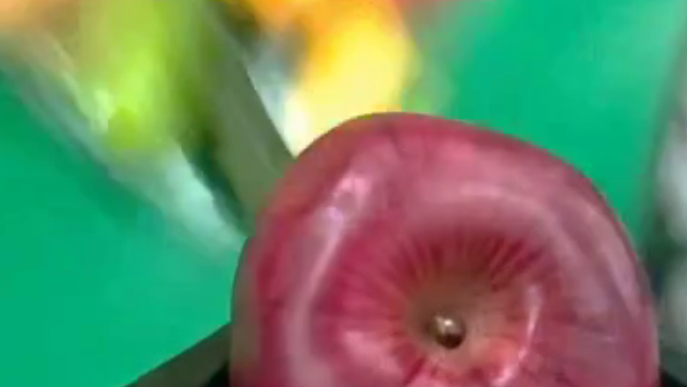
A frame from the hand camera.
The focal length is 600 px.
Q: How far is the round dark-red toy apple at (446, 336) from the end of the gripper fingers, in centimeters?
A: 3.4
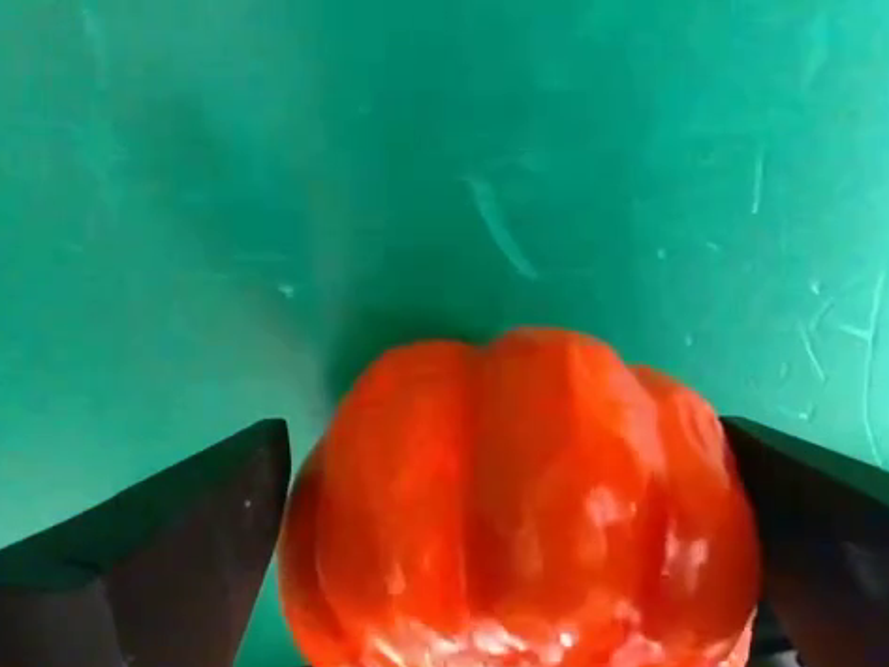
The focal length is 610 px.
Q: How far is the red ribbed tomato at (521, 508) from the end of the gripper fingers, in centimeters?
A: 3.1
